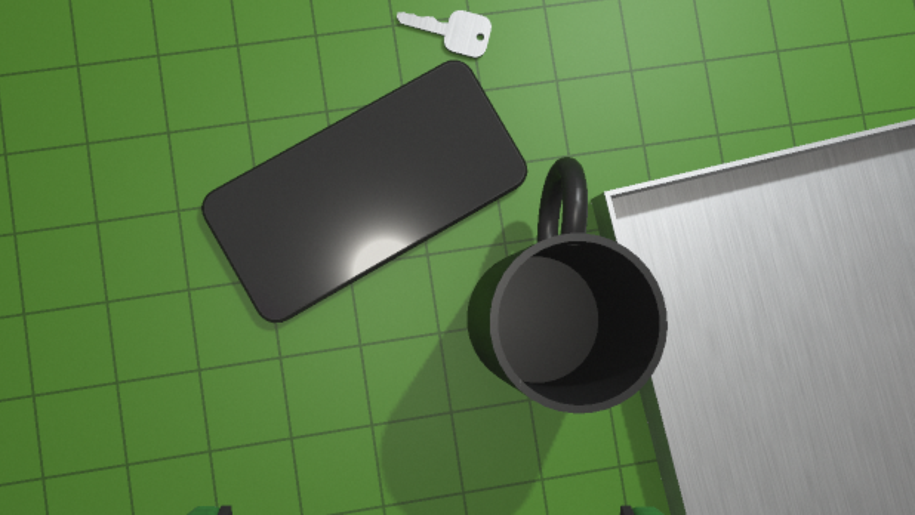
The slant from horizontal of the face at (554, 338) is 0°.
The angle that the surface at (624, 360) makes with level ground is 90°.
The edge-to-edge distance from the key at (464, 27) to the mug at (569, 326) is 77 mm.
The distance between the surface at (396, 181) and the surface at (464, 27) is 85 mm.
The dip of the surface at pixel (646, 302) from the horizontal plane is 90°.
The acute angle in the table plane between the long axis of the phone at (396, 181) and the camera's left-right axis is 30°.
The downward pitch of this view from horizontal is 84°.
